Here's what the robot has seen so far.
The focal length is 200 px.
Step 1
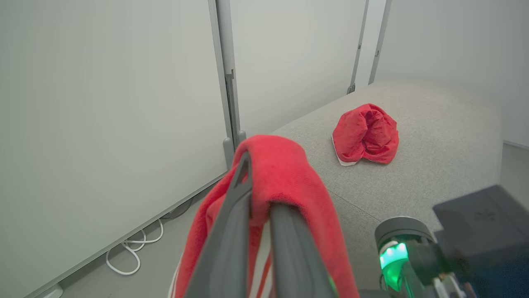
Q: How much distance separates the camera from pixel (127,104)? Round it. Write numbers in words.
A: Twenty-one inches
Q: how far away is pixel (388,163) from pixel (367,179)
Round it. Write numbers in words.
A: Three inches
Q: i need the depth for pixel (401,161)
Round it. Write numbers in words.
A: Eighteen inches
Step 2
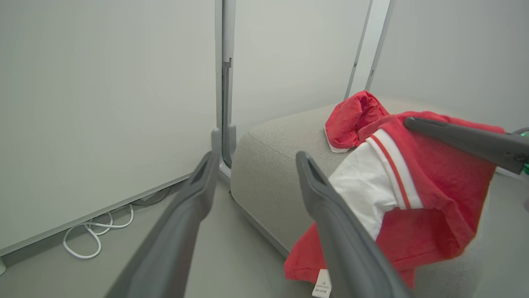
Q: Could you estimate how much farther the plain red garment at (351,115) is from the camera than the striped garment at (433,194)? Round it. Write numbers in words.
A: Ten inches
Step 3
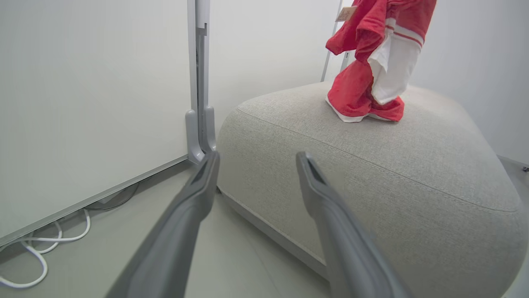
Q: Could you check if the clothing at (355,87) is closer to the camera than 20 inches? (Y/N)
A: Y
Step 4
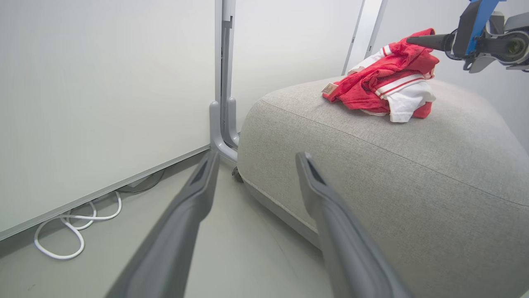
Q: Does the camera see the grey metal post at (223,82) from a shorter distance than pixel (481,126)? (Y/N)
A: N
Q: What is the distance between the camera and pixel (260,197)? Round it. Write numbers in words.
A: Twenty-one inches
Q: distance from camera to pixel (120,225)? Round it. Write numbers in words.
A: Twenty inches
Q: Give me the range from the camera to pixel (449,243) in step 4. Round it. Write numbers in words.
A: Ten inches
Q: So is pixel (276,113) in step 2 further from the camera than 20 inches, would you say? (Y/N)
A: Y
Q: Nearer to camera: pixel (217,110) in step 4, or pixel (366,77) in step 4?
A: Pixel (366,77) in step 4
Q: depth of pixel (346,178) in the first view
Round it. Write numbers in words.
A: Seventeen inches
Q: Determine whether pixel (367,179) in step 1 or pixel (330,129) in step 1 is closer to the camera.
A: Pixel (367,179) in step 1
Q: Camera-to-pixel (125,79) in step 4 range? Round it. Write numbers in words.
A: Eighteen inches
